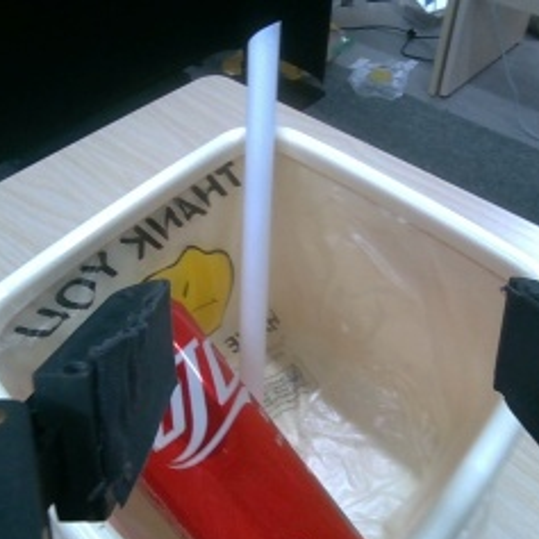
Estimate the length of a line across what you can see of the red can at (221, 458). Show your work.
Real span ≈ 4.9 cm
Edge pixels: (160, 506), (270, 421)
Span in the image = √((270 − 160)² + (506 − 421)²) = 139 px
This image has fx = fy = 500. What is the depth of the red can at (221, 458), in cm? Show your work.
Distance = focal length × real span ÷ span in the image = 500 × 4.9 ÷ 139 = 17.6 cm
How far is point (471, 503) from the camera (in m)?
0.124
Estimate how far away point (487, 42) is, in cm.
168.7
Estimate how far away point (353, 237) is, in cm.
22.6
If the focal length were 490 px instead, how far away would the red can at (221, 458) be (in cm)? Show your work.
Distance = focal length × real span ÷ span in the image = 490 × 4.9 ÷ 139 = 17.3 cm
